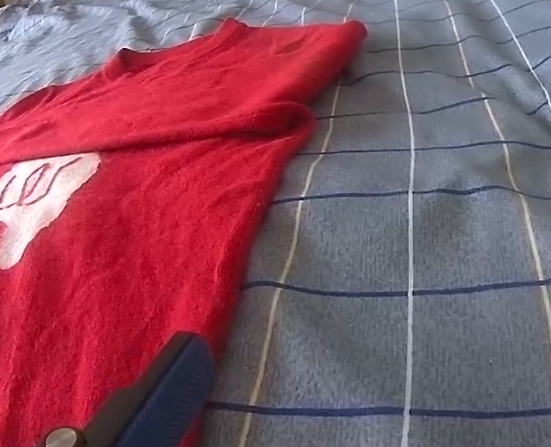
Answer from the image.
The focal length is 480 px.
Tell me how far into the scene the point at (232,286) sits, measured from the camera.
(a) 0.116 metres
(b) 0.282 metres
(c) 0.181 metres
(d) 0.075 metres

(c) 0.181 metres

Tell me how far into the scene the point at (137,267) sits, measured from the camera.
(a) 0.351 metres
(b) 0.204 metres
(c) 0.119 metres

(b) 0.204 metres

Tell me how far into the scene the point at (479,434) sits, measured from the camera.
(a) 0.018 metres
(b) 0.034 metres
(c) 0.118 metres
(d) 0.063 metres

(c) 0.118 metres

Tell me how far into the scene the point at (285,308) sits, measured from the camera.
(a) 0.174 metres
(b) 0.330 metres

(a) 0.174 metres

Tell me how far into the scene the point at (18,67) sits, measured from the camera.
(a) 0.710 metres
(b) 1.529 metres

(a) 0.710 metres

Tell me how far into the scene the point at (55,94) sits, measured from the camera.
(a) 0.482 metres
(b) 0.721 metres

(a) 0.482 metres

